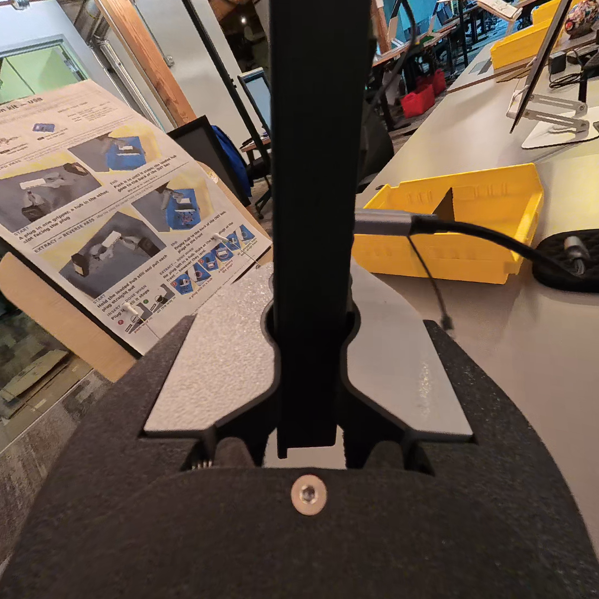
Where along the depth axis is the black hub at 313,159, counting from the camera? 0.064 metres.
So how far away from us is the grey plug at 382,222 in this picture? 0.100 metres.
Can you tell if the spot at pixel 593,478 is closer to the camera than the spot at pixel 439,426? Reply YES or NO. NO.
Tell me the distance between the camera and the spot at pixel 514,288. 0.434 metres.
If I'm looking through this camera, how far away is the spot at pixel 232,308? 0.099 metres.
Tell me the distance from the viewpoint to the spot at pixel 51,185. 0.416 metres.
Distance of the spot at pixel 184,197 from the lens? 0.498 metres.
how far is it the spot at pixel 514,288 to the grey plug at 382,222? 0.445 metres.
